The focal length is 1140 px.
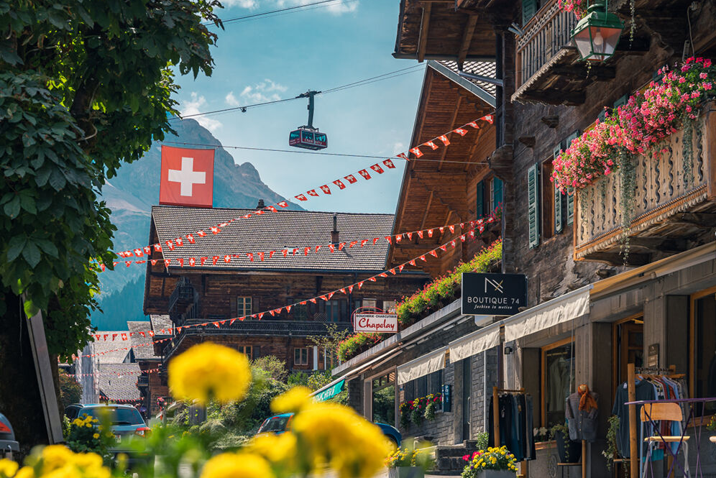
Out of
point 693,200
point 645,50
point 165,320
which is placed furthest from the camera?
point 165,320

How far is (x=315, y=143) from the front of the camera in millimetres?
59805

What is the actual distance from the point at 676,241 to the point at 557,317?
6.07 ft

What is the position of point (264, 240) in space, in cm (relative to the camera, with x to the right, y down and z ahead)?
(-452, 7, 5491)

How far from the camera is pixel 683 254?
44.8 feet

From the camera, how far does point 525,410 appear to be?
16.8 metres

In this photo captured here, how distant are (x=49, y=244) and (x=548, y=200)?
1333cm

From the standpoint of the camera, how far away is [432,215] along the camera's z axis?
30462mm

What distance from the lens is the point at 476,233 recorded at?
2512 centimetres

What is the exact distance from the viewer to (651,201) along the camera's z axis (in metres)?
13.8

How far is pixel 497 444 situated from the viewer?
54.5ft

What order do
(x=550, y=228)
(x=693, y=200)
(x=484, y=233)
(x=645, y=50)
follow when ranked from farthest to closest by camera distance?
(x=484, y=233), (x=550, y=228), (x=645, y=50), (x=693, y=200)

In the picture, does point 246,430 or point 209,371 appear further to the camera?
point 246,430

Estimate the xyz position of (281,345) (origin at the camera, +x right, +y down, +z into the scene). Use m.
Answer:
(-3.47, 4.83, 51.61)

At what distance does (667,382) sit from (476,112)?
49.2 feet

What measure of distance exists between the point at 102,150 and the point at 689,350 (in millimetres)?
7961

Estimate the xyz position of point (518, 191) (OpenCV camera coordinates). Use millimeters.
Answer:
(3008, -887, 21434)

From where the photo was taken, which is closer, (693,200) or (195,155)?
(693,200)

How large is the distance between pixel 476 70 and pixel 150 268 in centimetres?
3321

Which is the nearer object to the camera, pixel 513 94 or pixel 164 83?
pixel 164 83

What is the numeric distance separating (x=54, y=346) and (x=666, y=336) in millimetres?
7708

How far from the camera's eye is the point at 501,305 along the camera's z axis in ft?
67.0

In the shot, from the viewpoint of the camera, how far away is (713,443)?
44.2 ft
